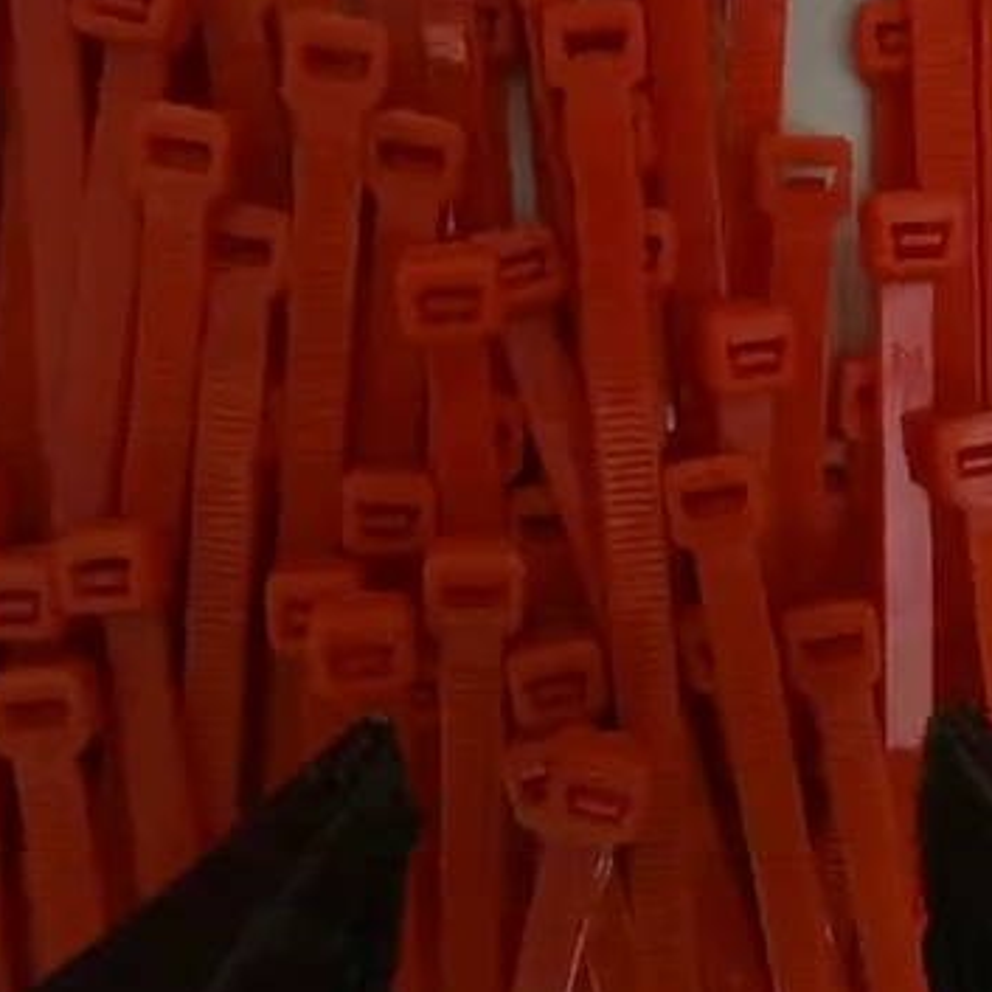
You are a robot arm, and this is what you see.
The lateral shift required before the jaws line up with the strap at pixel <712, 496> is 5 mm right.
The along-axis distance from the fingertips to the strap at pixel <712, 496> works out to 20 mm.
To face the strap at pixel <712, 496> head-on, the arm should shift in its camera frame up.
